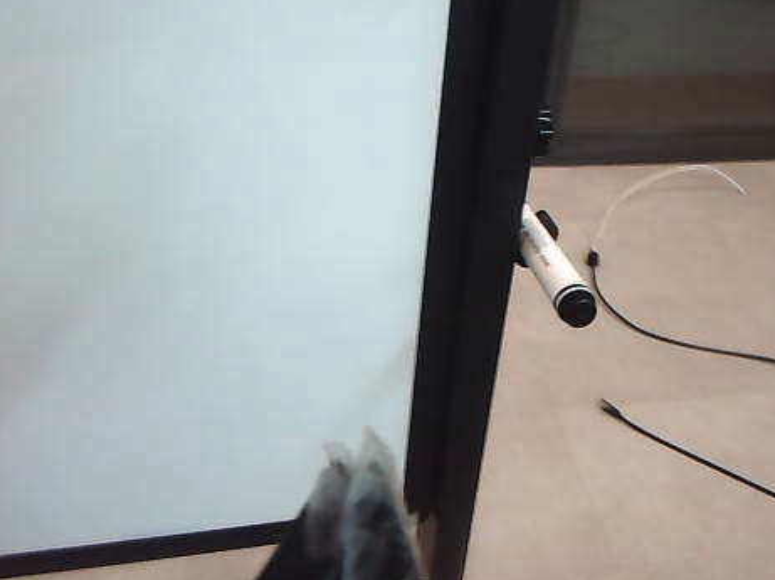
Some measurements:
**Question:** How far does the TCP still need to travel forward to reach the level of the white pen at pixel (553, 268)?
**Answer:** 17.7 cm

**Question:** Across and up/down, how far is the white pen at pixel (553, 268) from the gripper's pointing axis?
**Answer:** 5.6 cm right, then 10.4 cm down

